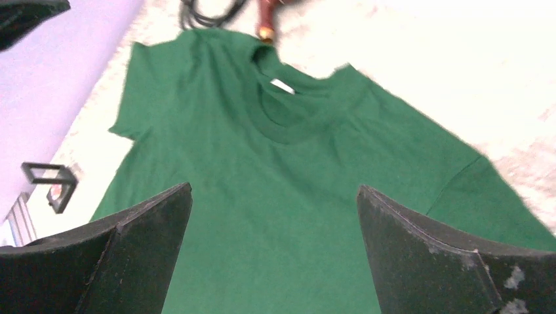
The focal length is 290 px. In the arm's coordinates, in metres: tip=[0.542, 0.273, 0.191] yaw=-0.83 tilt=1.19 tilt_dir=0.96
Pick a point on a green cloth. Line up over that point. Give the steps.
Green cloth: pixel (275, 150)
Going straight down, the gripper lands at: (359, 212)
Gap right in the picture ≈ -0.102 m
Gap up in the picture ≈ 0.080 m
Picture right, in the arm's axes = (cos(yaw), sin(yaw)) = (cos(-0.83), sin(-0.83)) = (0.675, -0.738)
Picture up, in the arm's axes = (-sin(yaw), cos(yaw)) = (0.738, 0.675)
Move = gap right · picture right + gap up · picture up = -0.102 · (0.675, -0.738) + 0.080 · (0.738, 0.675) = (-0.010, 0.129) m
Goal = tip + move = (0.542, 0.273) + (-0.010, 0.129) = (0.532, 0.402) m
Distance to move = √((-0.010)² + 0.129²) = 0.129 m
Lined up already (within 0.02 m)? 0.129 ≥ 0.02, so no
